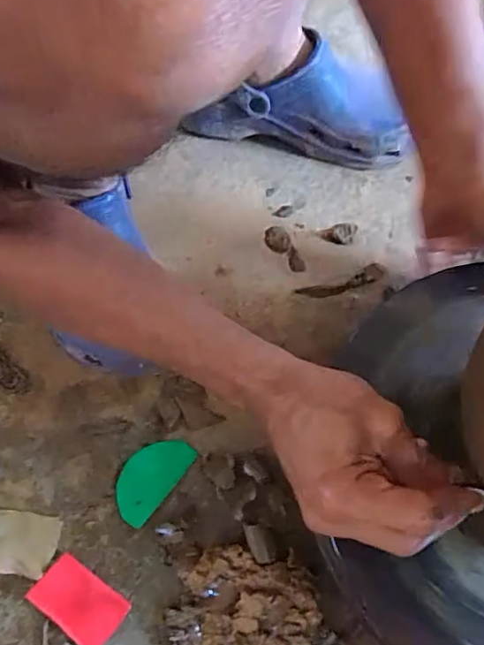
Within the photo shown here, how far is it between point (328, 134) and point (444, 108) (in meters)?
0.19

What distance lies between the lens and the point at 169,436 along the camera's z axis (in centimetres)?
45.5

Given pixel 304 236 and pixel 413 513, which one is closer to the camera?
pixel 413 513

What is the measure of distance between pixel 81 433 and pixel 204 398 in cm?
11.5

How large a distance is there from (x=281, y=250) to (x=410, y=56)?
7.91 inches

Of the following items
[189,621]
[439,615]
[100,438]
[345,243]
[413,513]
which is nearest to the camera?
[413,513]

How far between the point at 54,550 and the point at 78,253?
0.25 metres

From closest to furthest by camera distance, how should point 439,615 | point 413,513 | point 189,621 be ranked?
point 413,513, point 439,615, point 189,621

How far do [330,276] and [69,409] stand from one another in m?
0.29

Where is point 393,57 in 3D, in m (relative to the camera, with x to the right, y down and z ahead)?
(0.108, -0.184, 0.419)

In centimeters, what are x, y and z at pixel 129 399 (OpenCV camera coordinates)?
(-10.3, 7.2, 46.5)

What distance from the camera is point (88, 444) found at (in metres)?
0.45

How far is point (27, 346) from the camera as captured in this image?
477mm

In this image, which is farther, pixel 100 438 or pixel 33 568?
pixel 100 438

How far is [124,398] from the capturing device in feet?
1.52

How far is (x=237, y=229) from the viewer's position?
559mm

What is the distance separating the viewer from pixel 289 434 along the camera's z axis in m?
0.29

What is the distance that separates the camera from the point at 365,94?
553 millimetres

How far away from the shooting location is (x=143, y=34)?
131 mm

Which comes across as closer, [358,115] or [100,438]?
[100,438]

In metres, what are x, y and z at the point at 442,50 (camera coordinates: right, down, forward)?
(0.131, -0.173, 0.385)

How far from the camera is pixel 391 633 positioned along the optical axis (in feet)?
1.04

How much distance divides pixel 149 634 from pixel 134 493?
0.12 metres
